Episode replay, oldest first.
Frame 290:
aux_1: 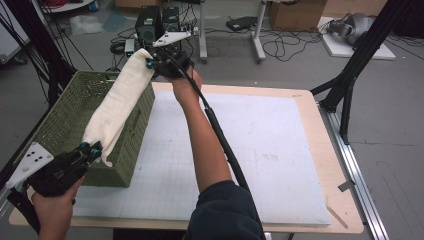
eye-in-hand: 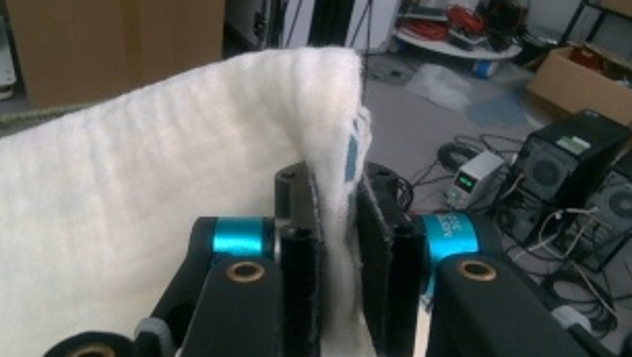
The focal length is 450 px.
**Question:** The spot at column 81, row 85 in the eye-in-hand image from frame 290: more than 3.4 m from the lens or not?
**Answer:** No

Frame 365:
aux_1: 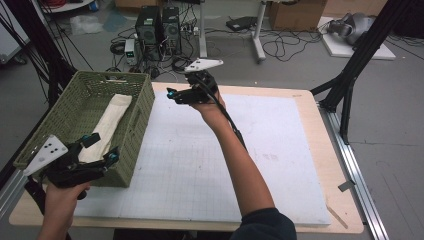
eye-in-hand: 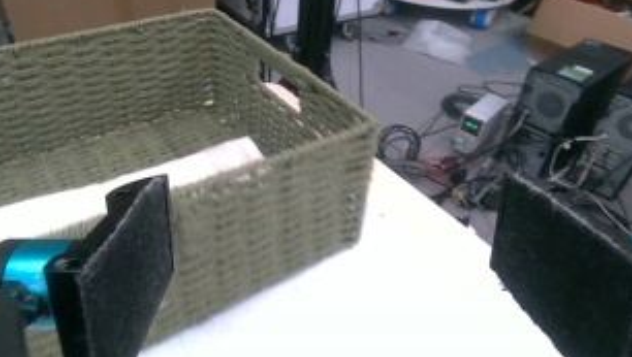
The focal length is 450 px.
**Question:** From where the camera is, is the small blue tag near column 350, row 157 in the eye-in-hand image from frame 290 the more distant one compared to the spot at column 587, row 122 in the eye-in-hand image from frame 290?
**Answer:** No

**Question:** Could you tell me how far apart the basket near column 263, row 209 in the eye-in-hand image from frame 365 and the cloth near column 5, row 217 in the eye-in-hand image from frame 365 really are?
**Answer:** Straight-line distance, the basket near column 263, row 209 in the eye-in-hand image from frame 365 to the cloth near column 5, row 217 in the eye-in-hand image from frame 365: 0.24 m.

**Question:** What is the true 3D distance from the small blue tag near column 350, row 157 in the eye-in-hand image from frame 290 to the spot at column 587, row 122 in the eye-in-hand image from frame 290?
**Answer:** The real-world distance between the small blue tag near column 350, row 157 in the eye-in-hand image from frame 290 and the spot at column 587, row 122 in the eye-in-hand image from frame 290 is approximately 1.70 m.

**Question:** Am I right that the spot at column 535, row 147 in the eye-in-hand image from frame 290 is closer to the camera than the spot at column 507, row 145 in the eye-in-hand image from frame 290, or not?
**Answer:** Yes

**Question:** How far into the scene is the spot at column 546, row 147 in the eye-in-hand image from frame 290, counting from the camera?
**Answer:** The spot at column 546, row 147 in the eye-in-hand image from frame 290 lies at roughly 1.40 m from the camera.

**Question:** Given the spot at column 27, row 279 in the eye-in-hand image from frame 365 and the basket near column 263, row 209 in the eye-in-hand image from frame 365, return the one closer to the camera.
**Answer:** Comparing how far the spot at column 27, row 279 in the eye-in-hand image from frame 365 and the basket near column 263, row 209 in the eye-in-hand image from frame 365 are from the camera, the nearer is the spot at column 27, row 279 in the eye-in-hand image from frame 365.

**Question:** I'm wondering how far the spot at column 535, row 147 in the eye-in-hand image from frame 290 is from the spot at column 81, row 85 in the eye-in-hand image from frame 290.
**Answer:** From the spot at column 81, row 85 in the eye-in-hand image from frame 290 to the spot at column 535, row 147 in the eye-in-hand image from frame 290 it is 1.61 m.

